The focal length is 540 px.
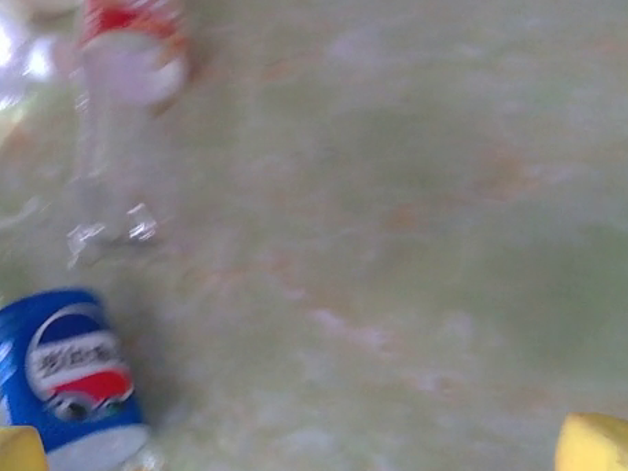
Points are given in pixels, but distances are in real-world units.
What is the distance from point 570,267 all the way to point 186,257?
188 millimetres

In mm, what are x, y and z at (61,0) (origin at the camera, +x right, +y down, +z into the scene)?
(-193, -180, 397)

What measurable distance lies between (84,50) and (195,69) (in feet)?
0.230

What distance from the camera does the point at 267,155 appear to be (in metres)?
0.293

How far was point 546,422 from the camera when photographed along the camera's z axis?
204mm

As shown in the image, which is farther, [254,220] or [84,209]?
[84,209]

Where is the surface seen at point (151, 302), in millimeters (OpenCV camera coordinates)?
(-90, 37, 291)

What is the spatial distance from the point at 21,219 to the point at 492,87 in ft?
1.005

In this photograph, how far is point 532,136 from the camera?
0.240m

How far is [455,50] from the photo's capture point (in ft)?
0.880

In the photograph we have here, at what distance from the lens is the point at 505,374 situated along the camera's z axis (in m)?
0.214

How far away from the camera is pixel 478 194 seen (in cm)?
24.1

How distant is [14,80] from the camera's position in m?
0.374

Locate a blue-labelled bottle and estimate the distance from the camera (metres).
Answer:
(66, 374), 0.233 metres

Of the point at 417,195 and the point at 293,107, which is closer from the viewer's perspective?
the point at 417,195

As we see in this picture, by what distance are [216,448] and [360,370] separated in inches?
3.13

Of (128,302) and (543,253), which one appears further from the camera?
(128,302)

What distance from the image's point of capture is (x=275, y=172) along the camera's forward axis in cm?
28.7
